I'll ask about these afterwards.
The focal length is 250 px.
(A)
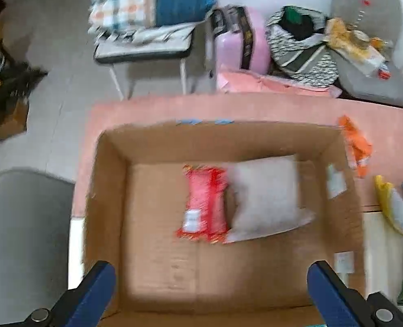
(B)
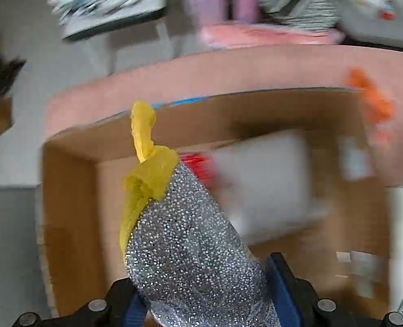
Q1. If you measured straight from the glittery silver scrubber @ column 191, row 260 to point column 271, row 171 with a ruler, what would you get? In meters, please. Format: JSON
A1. {"value_m": 0.179}

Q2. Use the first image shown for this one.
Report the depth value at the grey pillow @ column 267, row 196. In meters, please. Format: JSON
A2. {"value_m": 0.328}

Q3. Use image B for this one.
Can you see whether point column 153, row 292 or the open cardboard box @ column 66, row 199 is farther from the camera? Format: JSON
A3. {"value": "open cardboard box @ column 66, row 199"}

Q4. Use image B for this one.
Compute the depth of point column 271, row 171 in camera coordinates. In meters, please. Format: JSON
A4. {"value_m": 0.246}

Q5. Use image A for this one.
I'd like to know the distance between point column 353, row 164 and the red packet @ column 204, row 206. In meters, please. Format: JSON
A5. {"value_m": 0.214}

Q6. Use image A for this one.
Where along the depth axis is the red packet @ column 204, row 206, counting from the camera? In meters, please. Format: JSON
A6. {"value_m": 0.349}

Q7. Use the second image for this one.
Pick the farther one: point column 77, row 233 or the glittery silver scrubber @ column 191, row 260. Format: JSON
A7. {"value": "point column 77, row 233"}

